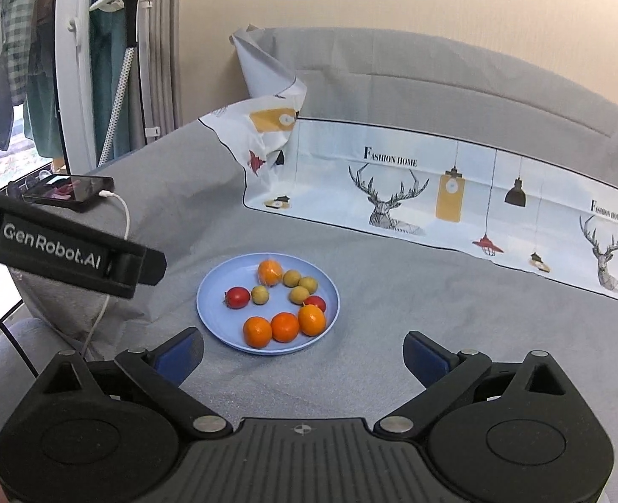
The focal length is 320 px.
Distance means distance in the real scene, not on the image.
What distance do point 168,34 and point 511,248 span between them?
1.211 m

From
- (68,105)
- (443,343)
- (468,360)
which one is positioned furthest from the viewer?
(68,105)

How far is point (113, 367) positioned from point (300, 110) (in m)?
0.742

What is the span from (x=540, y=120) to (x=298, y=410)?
0.764 meters

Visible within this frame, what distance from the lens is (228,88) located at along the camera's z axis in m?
0.930

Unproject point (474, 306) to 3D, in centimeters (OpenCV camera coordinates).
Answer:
(27.1, 8.8, 46.3)

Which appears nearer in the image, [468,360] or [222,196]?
[468,360]

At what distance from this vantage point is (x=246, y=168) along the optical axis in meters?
0.644

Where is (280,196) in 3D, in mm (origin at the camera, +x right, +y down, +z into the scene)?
(-67, -130, 740)

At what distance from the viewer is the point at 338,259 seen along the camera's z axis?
0.548 metres

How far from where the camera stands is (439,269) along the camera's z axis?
0.541 m

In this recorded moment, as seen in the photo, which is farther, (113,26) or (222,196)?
(113,26)

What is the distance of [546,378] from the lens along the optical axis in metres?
0.068

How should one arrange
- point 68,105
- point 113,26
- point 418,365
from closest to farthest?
point 418,365
point 113,26
point 68,105

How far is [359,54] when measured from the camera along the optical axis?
2.080ft

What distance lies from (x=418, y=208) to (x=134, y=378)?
2.343 feet

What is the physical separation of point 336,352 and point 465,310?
22.7cm

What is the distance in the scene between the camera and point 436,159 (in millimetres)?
663

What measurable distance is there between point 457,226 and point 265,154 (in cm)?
47.0

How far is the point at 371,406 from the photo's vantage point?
0.317m

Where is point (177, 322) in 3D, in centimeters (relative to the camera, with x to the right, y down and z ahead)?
(-17.1, 9.2, 38.1)

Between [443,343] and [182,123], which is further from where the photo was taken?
[182,123]

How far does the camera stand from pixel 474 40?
24.09 inches
